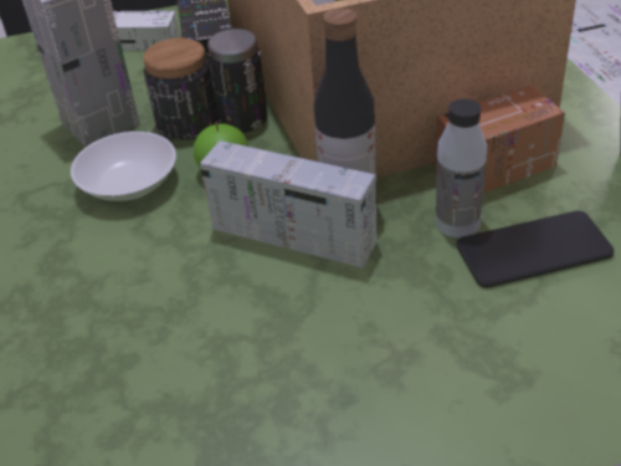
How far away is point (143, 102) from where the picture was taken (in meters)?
1.070

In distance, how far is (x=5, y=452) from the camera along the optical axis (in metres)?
0.693

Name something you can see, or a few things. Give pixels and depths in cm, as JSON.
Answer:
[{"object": "jar", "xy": [179, 88], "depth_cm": 94.5}, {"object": "box", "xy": [291, 201], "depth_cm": 79.9}, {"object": "bowl", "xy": [123, 165], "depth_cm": 96.4}, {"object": "bottle", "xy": [461, 170], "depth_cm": 78.3}]

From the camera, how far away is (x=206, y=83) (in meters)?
0.967

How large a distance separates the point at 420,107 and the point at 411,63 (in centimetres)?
5.8

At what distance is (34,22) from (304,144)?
339mm

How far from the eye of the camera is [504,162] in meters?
0.873

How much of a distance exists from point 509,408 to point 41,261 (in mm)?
491

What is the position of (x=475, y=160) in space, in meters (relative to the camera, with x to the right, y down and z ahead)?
(0.158, -0.069, 0.776)

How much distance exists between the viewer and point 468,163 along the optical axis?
77.6cm

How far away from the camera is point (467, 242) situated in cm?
82.4

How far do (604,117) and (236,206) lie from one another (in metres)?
0.470

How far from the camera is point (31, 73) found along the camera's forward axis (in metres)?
1.142

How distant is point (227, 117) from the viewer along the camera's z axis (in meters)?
0.986

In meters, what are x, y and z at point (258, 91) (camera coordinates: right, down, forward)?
(-0.062, -0.169, 0.973)
